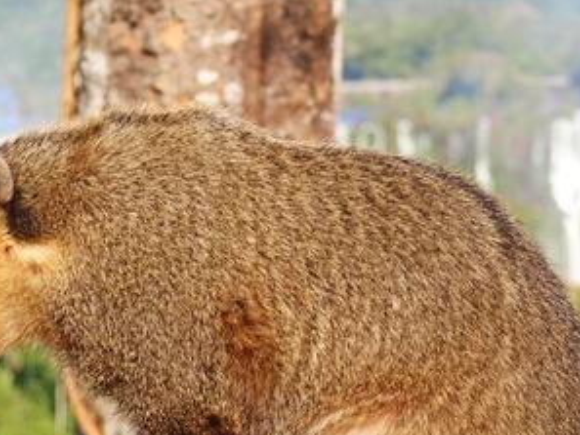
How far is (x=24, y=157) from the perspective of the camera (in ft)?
11.2

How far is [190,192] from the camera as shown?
3.21 m

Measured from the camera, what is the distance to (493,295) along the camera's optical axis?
9.79 ft

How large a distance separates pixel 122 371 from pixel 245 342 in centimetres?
21

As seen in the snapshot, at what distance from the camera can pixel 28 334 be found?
131 inches

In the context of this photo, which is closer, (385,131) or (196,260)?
(196,260)

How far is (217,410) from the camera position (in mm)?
3059

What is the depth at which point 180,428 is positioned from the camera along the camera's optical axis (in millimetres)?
3074

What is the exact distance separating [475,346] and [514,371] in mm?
72

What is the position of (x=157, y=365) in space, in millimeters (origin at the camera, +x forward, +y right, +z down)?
(3084, -208, 234)

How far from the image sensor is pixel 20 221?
3.29 m

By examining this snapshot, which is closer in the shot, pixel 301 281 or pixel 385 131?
pixel 301 281

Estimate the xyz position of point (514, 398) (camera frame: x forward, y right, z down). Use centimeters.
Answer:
(290, 34, 27)

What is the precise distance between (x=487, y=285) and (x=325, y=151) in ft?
1.57

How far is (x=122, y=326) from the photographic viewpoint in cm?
312

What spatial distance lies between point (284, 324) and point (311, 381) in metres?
0.10

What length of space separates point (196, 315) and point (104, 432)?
2919 mm

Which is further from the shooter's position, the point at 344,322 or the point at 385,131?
the point at 385,131

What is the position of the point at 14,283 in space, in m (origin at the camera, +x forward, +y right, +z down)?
(3.32, -0.46, 0.11)

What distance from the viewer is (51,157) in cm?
338

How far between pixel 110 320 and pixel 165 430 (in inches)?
7.8
